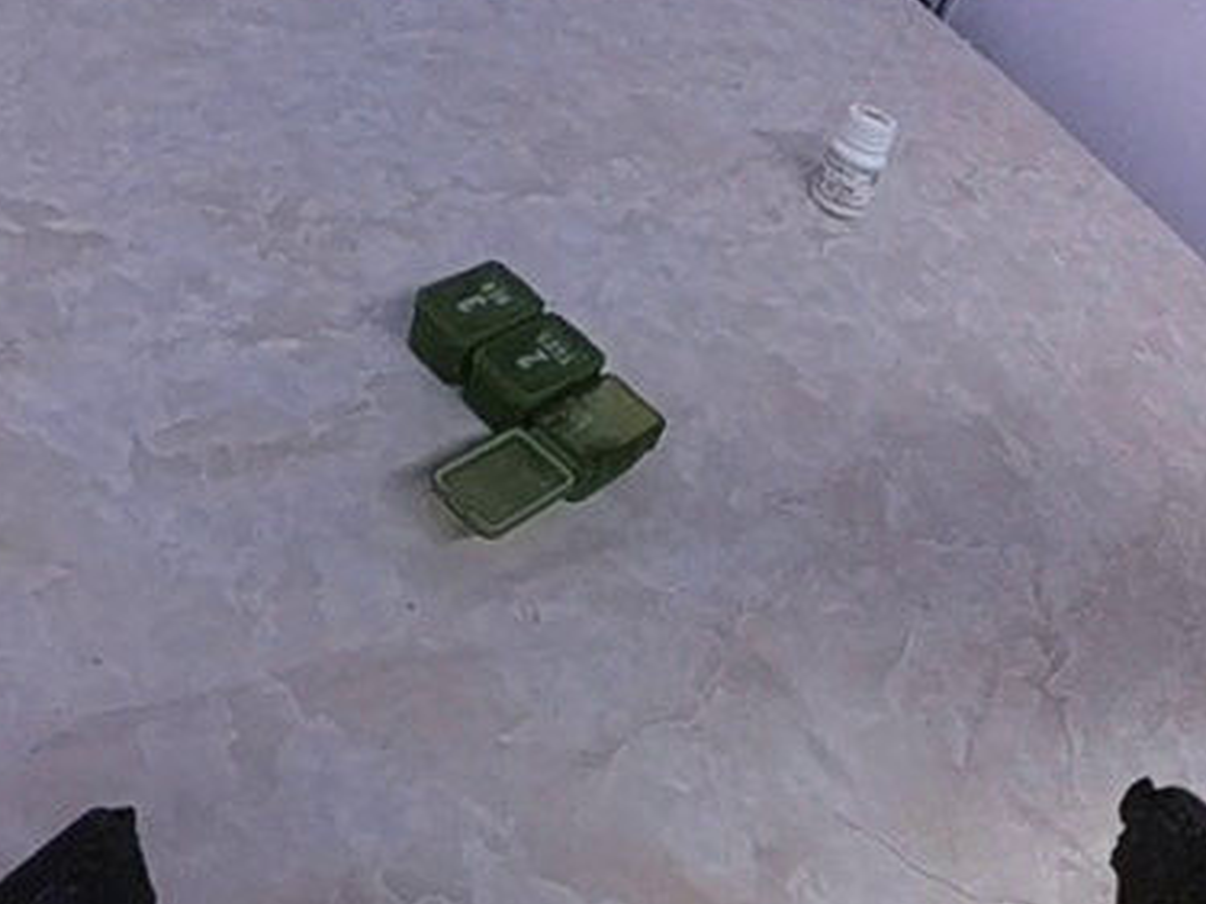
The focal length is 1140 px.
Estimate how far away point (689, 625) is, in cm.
33.8
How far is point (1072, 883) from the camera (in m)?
0.30
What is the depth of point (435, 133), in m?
0.49
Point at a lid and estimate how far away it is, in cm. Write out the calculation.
Pixel: (512, 474)
Edges: (484, 446), (527, 518)
Apparent span = √((527 - 484)² + (518 - 446)²) = 84 px
Physical span ≈ 2.6 cm
Distance from the camera = focal length × physical span / apparent span = 1140 × 2.6 / 84 = 35.3 cm
